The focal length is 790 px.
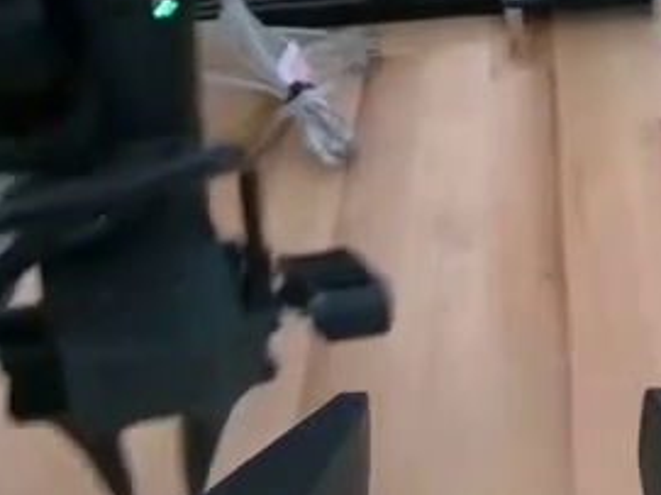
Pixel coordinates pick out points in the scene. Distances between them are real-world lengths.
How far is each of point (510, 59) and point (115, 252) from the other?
401 millimetres

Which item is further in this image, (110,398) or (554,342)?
(554,342)

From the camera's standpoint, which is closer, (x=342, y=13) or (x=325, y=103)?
(x=325, y=103)

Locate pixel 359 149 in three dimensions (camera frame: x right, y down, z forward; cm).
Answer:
(2.1, -6.4, 53.0)

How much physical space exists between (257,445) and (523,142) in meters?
0.253

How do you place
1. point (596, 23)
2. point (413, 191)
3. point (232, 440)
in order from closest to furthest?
point (232, 440) < point (413, 191) < point (596, 23)

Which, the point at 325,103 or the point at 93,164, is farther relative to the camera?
the point at 325,103

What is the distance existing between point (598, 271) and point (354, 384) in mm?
146

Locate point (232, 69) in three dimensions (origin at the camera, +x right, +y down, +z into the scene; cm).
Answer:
(-6.2, -11.8, 54.8)

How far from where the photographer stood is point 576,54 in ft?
1.797

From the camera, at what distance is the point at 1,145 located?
23.5 cm

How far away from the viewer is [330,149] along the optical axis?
51.4 cm

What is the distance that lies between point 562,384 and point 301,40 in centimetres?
34.0

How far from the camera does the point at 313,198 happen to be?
509mm

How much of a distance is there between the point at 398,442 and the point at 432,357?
5.2cm

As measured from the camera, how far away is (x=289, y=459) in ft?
0.267

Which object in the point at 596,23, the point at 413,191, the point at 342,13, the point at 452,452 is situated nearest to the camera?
the point at 452,452

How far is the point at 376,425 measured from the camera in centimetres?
38.8

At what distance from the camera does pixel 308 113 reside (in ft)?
1.691

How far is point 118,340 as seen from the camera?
9.06 inches

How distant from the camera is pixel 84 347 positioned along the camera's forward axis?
23.2cm

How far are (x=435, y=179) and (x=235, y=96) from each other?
147 mm

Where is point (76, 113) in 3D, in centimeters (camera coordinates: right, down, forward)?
(-7.2, -3.8, 24.2)
